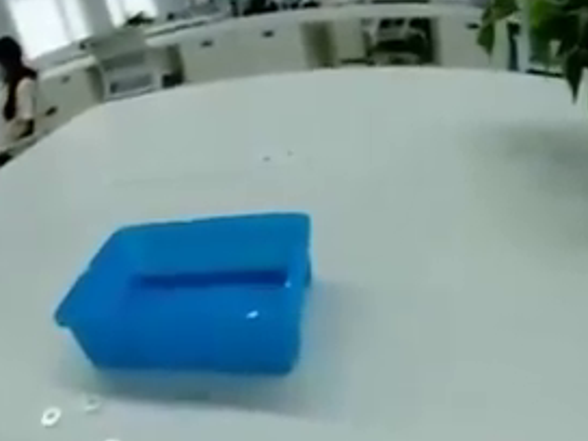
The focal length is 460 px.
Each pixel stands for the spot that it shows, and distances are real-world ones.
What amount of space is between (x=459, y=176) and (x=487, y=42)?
20.9 centimetres

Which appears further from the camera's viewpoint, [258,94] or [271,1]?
[271,1]

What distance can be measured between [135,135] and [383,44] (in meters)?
3.882

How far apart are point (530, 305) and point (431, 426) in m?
0.137

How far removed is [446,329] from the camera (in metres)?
0.298

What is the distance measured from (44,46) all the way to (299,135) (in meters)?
5.442

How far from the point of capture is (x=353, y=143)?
60.9cm

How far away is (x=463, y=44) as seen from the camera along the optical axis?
2328mm

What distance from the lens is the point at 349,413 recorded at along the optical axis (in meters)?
0.248

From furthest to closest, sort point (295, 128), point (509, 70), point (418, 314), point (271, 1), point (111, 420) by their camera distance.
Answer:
point (271, 1)
point (509, 70)
point (295, 128)
point (418, 314)
point (111, 420)

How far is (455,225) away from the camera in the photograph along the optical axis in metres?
0.410

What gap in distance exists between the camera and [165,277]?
380 millimetres

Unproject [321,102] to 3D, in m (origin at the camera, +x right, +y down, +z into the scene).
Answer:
(0.053, -0.212, 0.803)

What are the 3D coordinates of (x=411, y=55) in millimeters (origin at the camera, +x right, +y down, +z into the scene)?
(1167, -1630, 4154)

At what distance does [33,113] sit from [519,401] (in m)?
2.489

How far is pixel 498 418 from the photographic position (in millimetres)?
231

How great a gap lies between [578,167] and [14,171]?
3.244 feet

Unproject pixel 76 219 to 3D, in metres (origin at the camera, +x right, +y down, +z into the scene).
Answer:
(-0.274, -0.010, 0.539)

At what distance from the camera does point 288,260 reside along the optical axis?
0.360 m

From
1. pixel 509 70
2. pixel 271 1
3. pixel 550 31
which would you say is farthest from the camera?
pixel 271 1

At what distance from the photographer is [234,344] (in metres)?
0.269

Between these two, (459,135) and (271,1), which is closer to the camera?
(459,135)

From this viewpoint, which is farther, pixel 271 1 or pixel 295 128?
pixel 271 1
